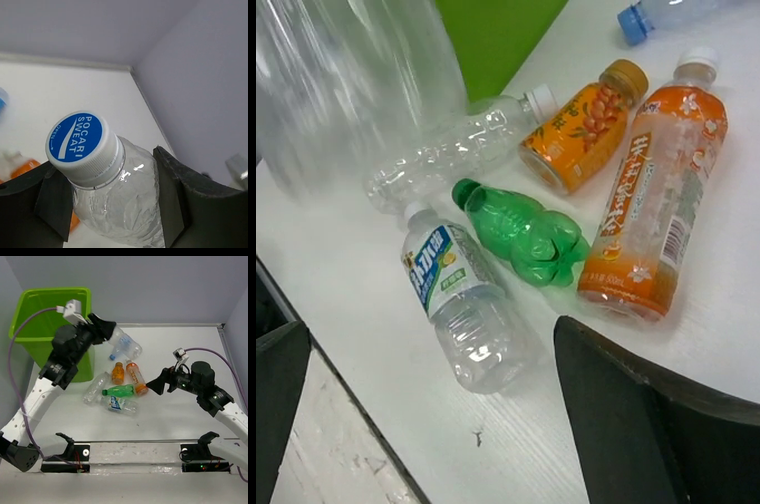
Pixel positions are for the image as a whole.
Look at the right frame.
Does the blue label located at 460,292 measure less than 3 centimetres from side to side? -> No
I need the actual distance from the blue label located at 460,292 to the blue cap located at 636,21, not the on-screen one. Tell me briefly. -> Estimated: 29.4 centimetres.
